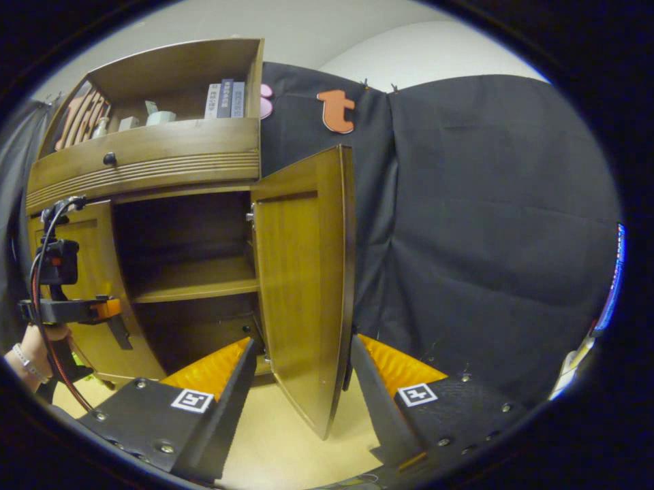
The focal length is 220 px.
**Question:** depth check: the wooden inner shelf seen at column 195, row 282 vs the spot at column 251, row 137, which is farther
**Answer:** The wooden inner shelf seen at column 195, row 282.

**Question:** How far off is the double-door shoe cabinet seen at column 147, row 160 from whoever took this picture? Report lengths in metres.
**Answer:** 0.225 metres.

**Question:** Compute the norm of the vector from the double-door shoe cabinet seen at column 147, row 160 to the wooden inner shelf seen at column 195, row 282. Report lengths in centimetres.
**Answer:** 27.4 centimetres.

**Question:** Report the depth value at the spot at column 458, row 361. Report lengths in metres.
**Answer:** 0.439 metres.

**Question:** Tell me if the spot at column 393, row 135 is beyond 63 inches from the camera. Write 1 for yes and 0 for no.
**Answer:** 0

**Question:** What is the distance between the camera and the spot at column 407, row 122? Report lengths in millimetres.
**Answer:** 688 millimetres.

